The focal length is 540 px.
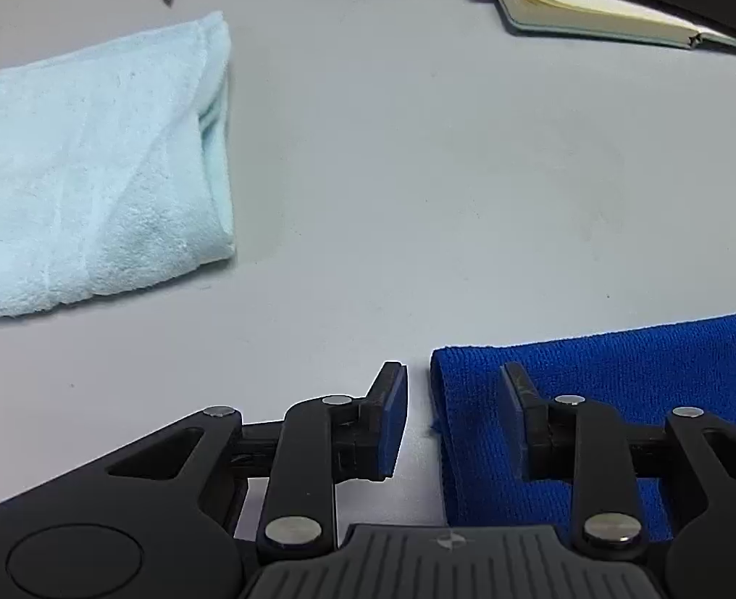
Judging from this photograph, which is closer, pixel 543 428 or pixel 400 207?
pixel 543 428

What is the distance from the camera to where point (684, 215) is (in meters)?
0.25

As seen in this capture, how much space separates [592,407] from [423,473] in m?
0.11

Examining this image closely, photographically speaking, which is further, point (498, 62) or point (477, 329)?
point (498, 62)

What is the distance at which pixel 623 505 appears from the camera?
0.07 m

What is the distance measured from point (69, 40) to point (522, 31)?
0.958ft

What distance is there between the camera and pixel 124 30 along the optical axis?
0.29 meters

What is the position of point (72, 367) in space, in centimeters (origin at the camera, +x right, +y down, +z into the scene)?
(-12.9, 3.1, 20.9)

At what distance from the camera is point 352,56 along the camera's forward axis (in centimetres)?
28.2

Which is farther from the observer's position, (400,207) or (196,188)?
(400,207)

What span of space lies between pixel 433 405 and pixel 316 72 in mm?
183

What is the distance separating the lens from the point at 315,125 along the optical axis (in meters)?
0.26

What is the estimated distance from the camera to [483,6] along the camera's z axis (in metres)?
0.31

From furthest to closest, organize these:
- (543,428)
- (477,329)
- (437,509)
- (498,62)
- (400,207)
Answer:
(498,62), (400,207), (477,329), (437,509), (543,428)

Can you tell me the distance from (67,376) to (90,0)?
25.6 centimetres

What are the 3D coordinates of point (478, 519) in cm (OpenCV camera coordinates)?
(3.7, 7.9, 18.0)

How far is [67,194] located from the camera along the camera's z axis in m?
0.21

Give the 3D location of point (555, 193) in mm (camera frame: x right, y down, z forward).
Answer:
(92, -51, 253)

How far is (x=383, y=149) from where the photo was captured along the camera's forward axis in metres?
0.26

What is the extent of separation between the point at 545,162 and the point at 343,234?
4.37 inches

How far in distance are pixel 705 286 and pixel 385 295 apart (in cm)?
16.2

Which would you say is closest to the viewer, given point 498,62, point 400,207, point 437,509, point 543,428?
point 543,428

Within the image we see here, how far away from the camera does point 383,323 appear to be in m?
0.22
